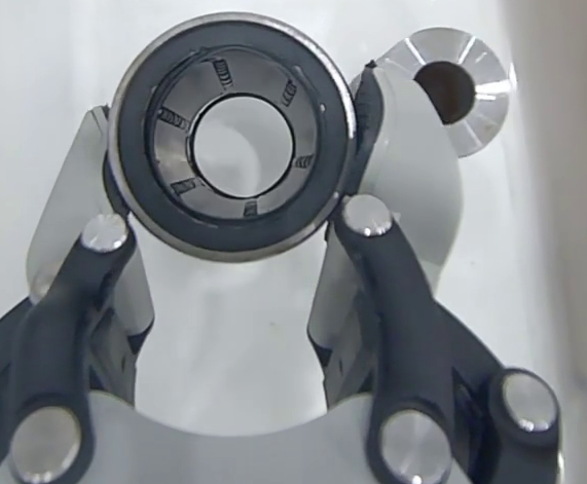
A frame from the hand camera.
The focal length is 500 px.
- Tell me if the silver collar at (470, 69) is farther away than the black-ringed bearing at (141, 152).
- yes
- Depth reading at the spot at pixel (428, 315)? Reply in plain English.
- The range from the camera to the spot at pixel (428, 315) is 81 millimetres.
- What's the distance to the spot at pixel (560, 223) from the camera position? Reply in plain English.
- Looking through the camera, the spot at pixel (560, 223) is about 182 millimetres away.
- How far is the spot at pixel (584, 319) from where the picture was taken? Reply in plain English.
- The distance between the lens and the spot at pixel (584, 319) is 181 millimetres.
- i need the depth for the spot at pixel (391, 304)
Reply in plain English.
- Seen from the camera, the spot at pixel (391, 304) lies at a depth of 81 millimetres.
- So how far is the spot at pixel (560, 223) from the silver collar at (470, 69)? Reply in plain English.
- From the spot at pixel (560, 223) to the silver collar at (470, 69) it is 79 millimetres.
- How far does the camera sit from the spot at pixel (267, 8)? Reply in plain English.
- The estimated depth of the spot at pixel (267, 8) from the camera is 172 millimetres.
